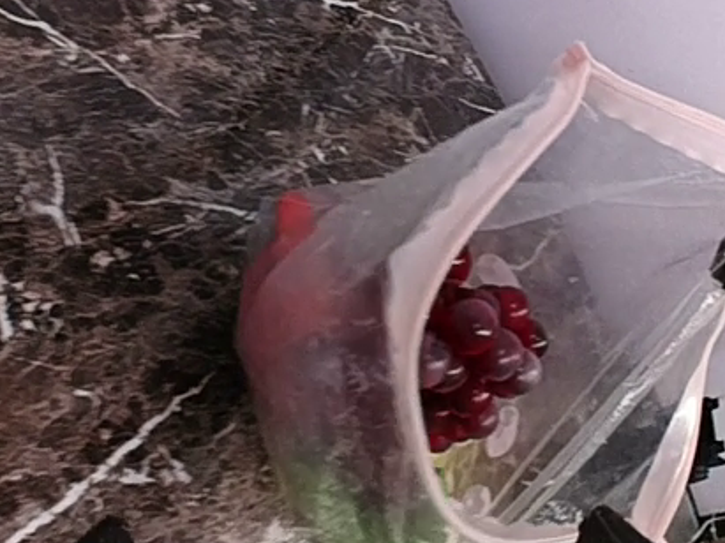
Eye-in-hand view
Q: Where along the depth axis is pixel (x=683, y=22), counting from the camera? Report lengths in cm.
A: approximately 67.5 centimetres
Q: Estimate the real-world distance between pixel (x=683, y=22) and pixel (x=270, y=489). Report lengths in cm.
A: approximately 73.7 centimetres
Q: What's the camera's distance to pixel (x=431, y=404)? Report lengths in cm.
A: approximately 20.9 centimetres
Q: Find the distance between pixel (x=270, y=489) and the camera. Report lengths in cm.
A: approximately 36.8 centimetres
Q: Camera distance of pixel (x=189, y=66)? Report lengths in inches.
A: approximately 17.4 inches
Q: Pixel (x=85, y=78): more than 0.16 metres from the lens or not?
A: yes
